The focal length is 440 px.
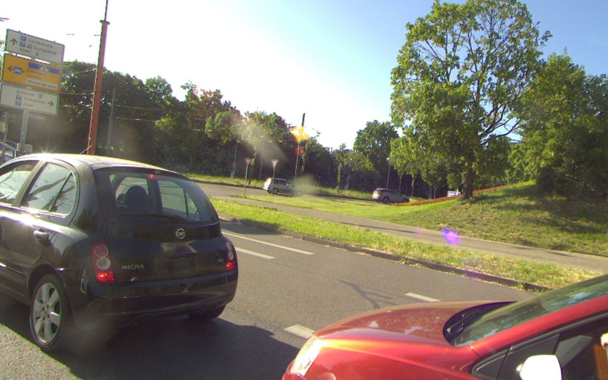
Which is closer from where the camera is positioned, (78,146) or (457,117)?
(457,117)

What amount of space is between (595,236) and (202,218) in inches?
635

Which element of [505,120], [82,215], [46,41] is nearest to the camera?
[82,215]

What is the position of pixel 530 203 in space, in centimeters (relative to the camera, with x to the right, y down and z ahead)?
(1093, 61, 2025)

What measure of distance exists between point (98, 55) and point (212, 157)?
45.8m

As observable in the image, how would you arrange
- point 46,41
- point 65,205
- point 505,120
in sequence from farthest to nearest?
point 505,120
point 46,41
point 65,205

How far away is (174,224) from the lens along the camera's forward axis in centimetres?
404

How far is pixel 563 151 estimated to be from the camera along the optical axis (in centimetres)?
2113

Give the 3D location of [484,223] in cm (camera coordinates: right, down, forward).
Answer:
(811, 144, 1910)

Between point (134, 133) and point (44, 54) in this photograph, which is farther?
point (134, 133)

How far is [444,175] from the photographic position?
40.1m

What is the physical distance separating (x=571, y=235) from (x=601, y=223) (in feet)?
5.54

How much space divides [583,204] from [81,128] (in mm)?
64995

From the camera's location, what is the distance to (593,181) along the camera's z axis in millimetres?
18136

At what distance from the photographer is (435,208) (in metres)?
24.3

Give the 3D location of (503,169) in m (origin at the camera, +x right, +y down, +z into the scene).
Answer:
(9.04, -0.91, 19.20)

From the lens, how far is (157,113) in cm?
7200

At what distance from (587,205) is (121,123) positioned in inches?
2568

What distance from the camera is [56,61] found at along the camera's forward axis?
22.3m

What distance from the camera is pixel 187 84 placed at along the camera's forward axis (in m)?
78.3

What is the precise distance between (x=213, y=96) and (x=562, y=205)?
69.7 meters

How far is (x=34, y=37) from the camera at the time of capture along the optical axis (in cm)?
2190

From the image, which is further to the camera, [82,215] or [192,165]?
[192,165]
